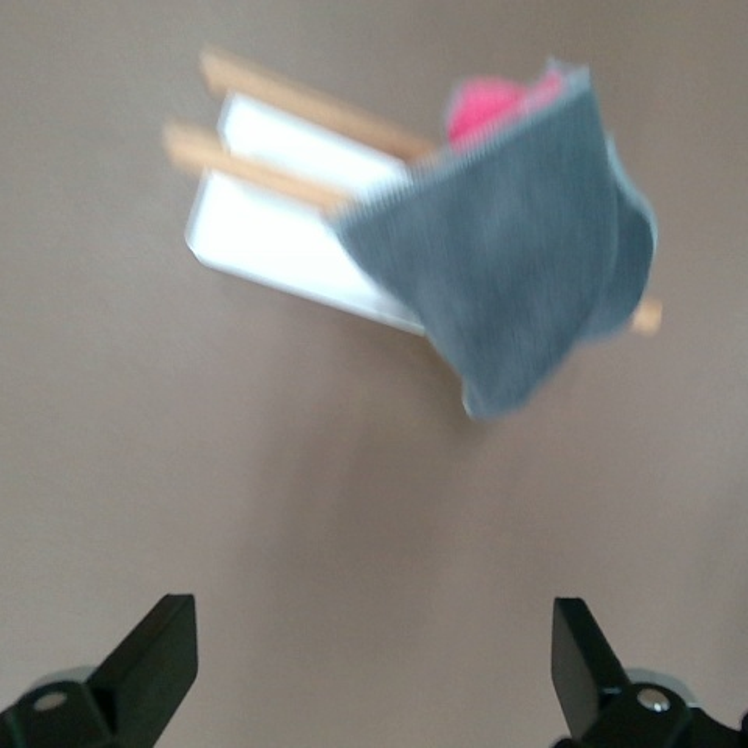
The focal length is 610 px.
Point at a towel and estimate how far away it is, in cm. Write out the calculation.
Location: (516, 242)
Edges: (419, 317), (628, 180)
Span in the image = √((628 - 419)² + (317 - 180)²) = 250 px
Physical span ≈ 10.7 cm
Depth = focal length × physical span / span in the image = 610 × 10.7 / 250 = 26.1 cm
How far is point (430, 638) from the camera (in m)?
0.425
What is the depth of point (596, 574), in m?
0.452
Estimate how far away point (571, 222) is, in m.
0.252
